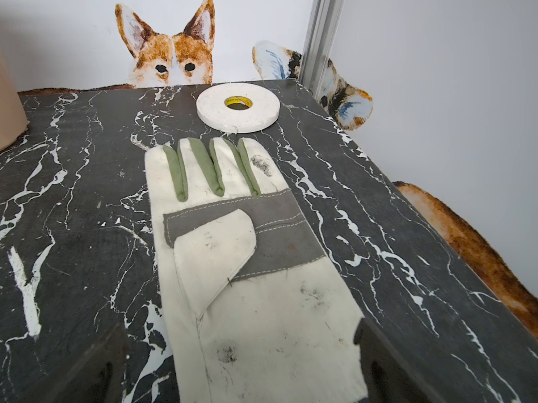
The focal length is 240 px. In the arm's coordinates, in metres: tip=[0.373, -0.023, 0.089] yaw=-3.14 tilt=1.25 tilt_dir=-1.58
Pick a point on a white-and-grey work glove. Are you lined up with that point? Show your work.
White-and-grey work glove: pixel (244, 275)
Going straight down, the gripper lands at: (237, 376)
Offset right in the picture ≈ 0.003 m
Offset up in the picture ≈ 0.059 m
Picture right, in the arm's axes = (cos(yaw), sin(yaw)) = (cos(-3.14), sin(-3.14)) = (-1.000, -0.002)
Picture up, in the arm's axes = (-sin(yaw), cos(yaw)) = (0.002, -1.000)
Move = offset right × picture right + offset up × picture up = 0.003 × (-1.000, -0.002) + 0.059 × (0.002, -1.000) = (-0.003, -0.059) m
Goal = tip + move = (0.373, -0.023) + (-0.003, -0.059) = (0.370, -0.082) m
Distance to move = √((-0.003)² + (-0.059)²) = 0.059 m
Lined up (within 0.02 m)? 0.059 ≥ 0.02, so no
